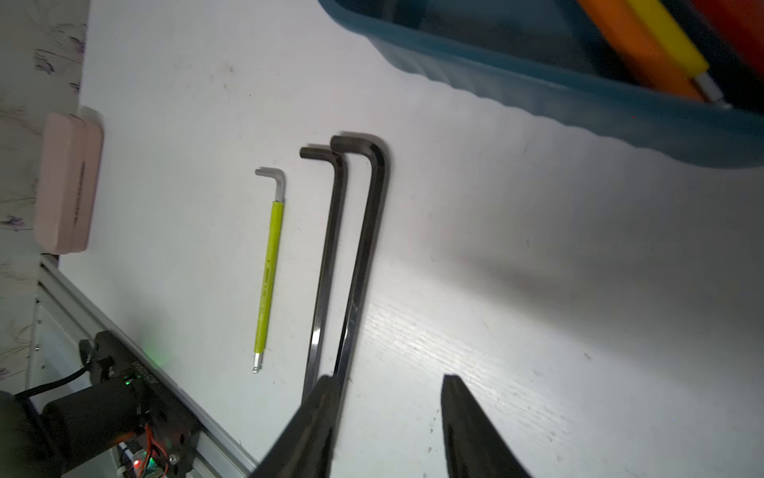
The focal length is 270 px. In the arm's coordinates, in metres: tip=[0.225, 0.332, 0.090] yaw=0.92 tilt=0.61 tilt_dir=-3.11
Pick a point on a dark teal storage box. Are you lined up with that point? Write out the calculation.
Dark teal storage box: at (553, 82)
Where the gripper would land if lowered vertically: (436, 322)
Gap right in the image ≈ 0.054 m
Gap up in the image ≈ 0.103 m
Image right, in the arm's axes = (cos(yaw), sin(yaw)) = (cos(0.92), sin(0.92)) = (0.606, 0.796)
Image up, in the arm's axes = (-sin(yaw), cos(yaw)) = (-0.796, 0.606)
Move = gap right × image right + gap up × image up = 0.054 × (0.606, 0.796) + 0.103 × (-0.796, 0.606) = (-0.049, 0.105) m
Goal = tip + move = (0.225, 0.332) + (-0.049, 0.105) = (0.176, 0.437) m
Distance to move = √((-0.049)² + 0.105²) = 0.116 m
Lined up (within 0.02 m)? 0.116 ≥ 0.02, so no
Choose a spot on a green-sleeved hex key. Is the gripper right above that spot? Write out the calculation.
Green-sleeved hex key: at (274, 173)
Where the gripper would land if lowered vertically: (436, 322)
Gap right in the image ≈ -0.136 m
Gap up in the image ≈ 0.100 m
Image right, in the arm's axes = (cos(yaw), sin(yaw)) = (cos(0.92), sin(0.92)) = (0.606, 0.796)
Image up, in the arm's axes = (-sin(yaw), cos(yaw)) = (-0.796, 0.606)
Move = gap right × image right + gap up × image up = -0.136 × (0.606, 0.796) + 0.100 × (-0.796, 0.606) = (-0.162, -0.048) m
Goal = tip + move = (0.225, 0.332) + (-0.162, -0.048) = (0.063, 0.284) m
Distance to move = √((-0.162)² + (-0.048)²) = 0.169 m
Lined up (within 0.02 m)? 0.169 ≥ 0.02, so no
